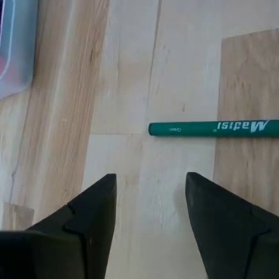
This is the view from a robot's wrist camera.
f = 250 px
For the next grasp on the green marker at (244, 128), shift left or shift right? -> right
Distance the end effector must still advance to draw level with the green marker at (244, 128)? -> 0.8 inches
